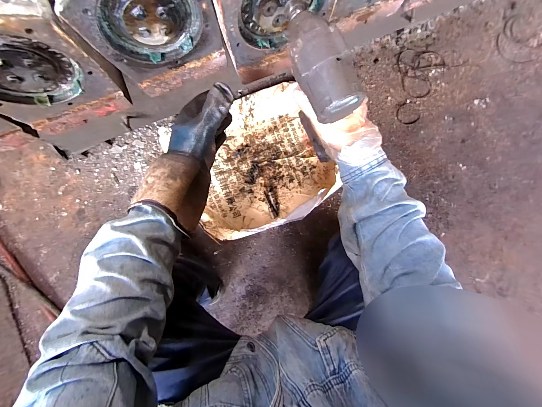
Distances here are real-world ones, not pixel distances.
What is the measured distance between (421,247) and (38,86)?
54.8 centimetres

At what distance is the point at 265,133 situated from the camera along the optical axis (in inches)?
32.53

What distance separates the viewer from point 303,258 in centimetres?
80.9

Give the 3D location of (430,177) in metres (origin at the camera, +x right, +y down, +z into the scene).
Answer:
(0.573, -0.093, 0.854)

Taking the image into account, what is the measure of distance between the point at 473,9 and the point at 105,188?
1.517 m

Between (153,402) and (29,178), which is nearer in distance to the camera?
(153,402)

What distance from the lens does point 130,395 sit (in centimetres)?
23.6

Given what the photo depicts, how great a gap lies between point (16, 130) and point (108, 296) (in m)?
0.338

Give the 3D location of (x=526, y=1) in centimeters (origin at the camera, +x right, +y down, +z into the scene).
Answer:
(99.9, -79.1, 92.9)

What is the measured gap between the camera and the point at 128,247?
279 mm

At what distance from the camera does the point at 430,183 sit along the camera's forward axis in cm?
85.1

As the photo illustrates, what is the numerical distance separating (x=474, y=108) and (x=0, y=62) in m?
1.247

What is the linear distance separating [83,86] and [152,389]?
0.417m

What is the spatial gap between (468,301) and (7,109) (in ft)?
4.326

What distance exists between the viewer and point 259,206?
80.5cm

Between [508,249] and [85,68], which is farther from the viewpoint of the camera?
[508,249]

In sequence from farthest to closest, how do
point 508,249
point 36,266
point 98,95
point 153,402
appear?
point 508,249
point 36,266
point 98,95
point 153,402

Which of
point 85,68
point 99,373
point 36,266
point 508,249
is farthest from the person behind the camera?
point 508,249

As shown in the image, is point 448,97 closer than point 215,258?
No

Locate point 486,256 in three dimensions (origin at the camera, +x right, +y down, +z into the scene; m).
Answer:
(0.772, 0.190, 0.849)

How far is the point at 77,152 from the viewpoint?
2.554 feet

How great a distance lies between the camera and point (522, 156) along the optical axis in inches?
34.82

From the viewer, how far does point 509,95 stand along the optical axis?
90.2 cm
